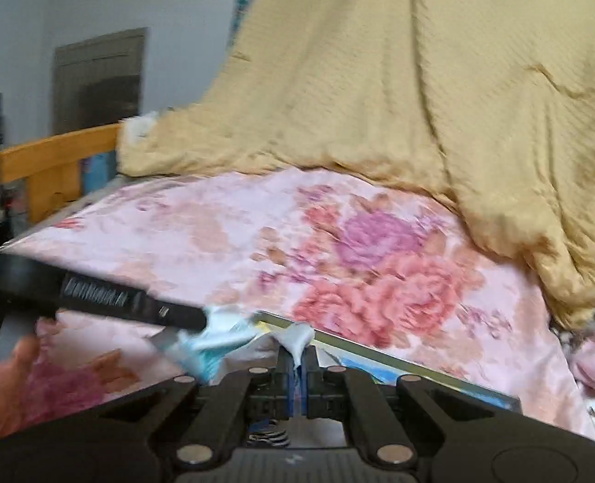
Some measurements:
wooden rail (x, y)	(56,156)
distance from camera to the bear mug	Not found
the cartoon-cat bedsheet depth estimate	No cartoon-cat bedsheet in this image
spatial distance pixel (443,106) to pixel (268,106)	41 cm
